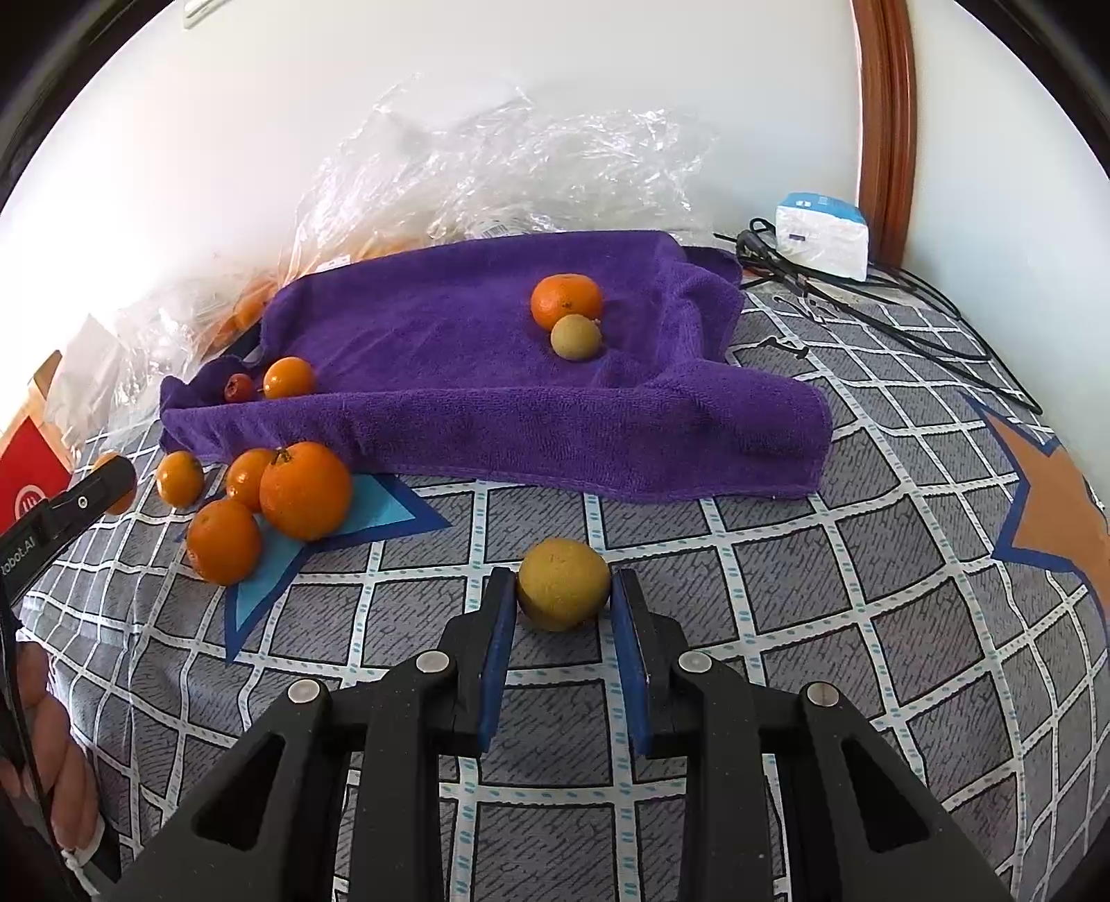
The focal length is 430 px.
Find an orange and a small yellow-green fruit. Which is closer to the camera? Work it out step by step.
Orange: at (306, 490), depth: about 14.3 cm
Small yellow-green fruit: at (564, 577), depth: about 10.9 cm
Comparison: 10.9 < 14.3
Closer: small yellow-green fruit
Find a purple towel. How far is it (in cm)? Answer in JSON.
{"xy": [437, 374], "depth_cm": 22.4}
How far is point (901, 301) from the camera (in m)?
0.27
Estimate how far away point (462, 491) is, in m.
0.17
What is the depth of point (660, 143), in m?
0.27
